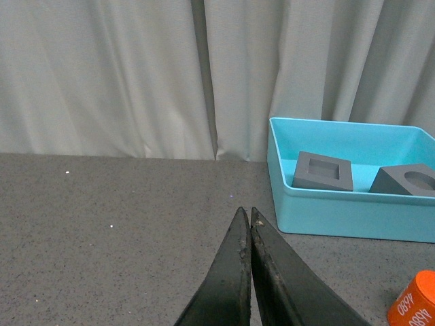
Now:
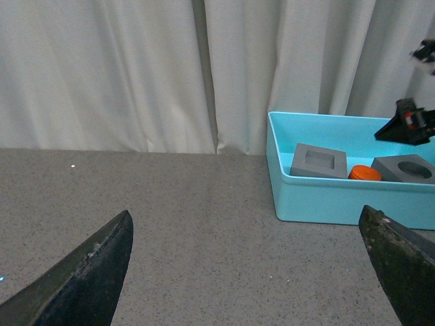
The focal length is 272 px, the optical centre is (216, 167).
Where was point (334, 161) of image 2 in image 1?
[339, 171]
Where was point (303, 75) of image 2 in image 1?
[306, 80]
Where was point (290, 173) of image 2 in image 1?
[292, 184]
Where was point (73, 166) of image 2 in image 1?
[67, 172]
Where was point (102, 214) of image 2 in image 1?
[96, 225]
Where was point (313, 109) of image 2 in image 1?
[316, 115]
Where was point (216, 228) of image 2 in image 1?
[215, 240]
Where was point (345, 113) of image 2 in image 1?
[349, 119]
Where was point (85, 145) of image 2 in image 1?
[80, 150]
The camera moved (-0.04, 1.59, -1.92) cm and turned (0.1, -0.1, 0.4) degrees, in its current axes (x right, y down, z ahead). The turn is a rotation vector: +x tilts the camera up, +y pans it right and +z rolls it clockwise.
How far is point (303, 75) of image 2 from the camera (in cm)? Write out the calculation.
In image 1: (306, 80)
Lens distortion: small
Corrected for the turn = (306, 80) rotated by (-0.1, 0.1, -0.4) degrees = (306, 80)
Parallax in y = 80 - 75 = 5 px, too small to triangulate
Depth by eye ≈ 53.8 cm
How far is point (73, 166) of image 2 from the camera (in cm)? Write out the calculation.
In image 1: (67, 172)
Lens distortion: small
Corrected for the turn = (67, 172) rotated by (-0.1, 0.1, -0.4) degrees = (68, 174)
Parallax in y = 174 - 166 = 8 px, too small to triangulate
Depth by eye ≈ 59.1 cm
